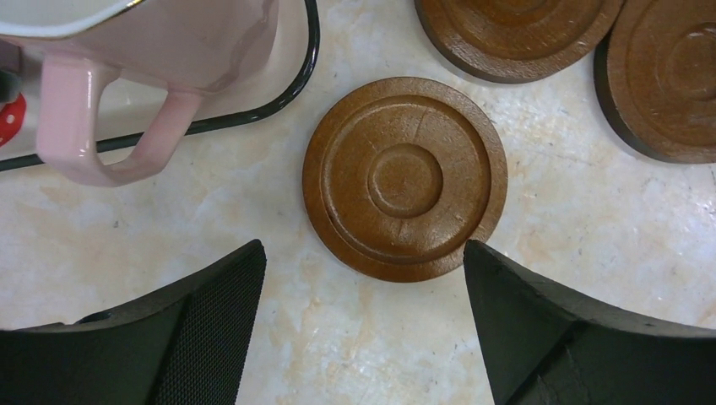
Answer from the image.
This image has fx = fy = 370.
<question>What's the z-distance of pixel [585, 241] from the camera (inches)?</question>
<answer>8.2in</answer>
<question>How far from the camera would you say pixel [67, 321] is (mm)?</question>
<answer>210mm</answer>
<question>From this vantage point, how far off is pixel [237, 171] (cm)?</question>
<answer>20.3cm</answer>
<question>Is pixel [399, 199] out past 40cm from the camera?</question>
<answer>No</answer>
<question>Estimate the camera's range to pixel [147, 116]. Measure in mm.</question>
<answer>198mm</answer>
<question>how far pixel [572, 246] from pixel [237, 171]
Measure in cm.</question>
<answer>19.5cm</answer>
